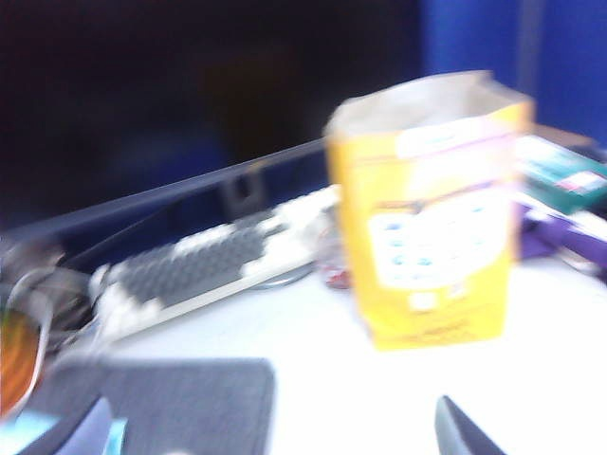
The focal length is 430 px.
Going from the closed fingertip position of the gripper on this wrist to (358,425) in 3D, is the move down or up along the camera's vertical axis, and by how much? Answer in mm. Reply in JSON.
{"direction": "down", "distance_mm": 155}

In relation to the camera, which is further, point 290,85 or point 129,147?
point 290,85

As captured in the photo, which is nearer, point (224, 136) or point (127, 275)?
point (224, 136)

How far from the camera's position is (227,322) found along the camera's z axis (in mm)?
578

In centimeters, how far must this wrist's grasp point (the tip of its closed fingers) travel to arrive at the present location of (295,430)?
37.2

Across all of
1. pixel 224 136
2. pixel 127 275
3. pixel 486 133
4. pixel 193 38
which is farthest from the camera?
pixel 127 275

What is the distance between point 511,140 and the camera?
0.365m

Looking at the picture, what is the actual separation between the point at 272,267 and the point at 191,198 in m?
0.180

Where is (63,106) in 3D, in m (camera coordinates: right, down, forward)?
(-0.263, -0.130, 0.459)

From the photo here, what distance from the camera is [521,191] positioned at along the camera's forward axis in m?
0.621

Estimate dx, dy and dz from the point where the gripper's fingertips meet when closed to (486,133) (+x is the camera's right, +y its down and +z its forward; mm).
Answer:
(153, -117, 261)

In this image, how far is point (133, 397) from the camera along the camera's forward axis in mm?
462

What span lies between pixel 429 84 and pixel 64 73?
377mm

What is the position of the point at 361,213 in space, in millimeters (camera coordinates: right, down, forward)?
(46, -14, 389)

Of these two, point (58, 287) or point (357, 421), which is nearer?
point (357, 421)

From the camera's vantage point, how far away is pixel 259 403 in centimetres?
43.4

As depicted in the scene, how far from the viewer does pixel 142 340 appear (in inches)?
22.52

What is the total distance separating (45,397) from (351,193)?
1.328 ft

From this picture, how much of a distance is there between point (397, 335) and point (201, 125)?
13.48 inches

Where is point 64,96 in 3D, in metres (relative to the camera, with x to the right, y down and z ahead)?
(-0.260, -0.139, 0.455)

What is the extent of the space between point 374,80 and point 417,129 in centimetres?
30.7

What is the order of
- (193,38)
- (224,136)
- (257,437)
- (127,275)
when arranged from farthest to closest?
(127,275) → (224,136) → (193,38) → (257,437)

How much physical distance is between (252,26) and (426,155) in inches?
11.38

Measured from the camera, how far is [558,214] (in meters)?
0.576

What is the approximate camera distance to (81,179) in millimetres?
499

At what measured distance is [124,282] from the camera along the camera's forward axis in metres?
0.611

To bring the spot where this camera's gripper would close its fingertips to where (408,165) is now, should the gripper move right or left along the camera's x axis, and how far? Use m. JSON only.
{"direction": "right", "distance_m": 0.091}
